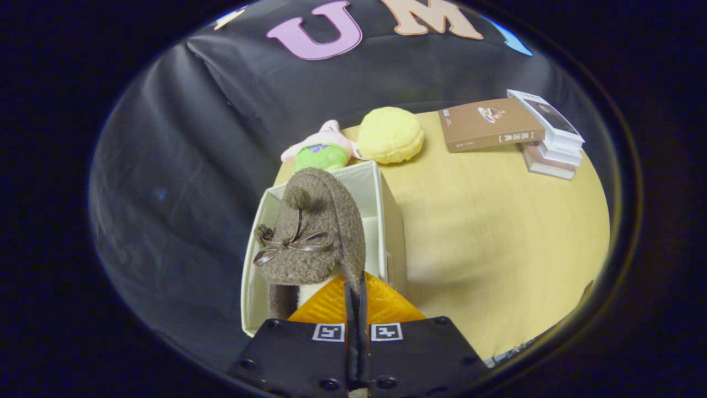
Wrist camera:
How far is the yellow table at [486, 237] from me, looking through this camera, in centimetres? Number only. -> 26.8
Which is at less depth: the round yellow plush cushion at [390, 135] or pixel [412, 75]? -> round yellow plush cushion at [390, 135]
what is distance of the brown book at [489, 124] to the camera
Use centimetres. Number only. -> 29.4
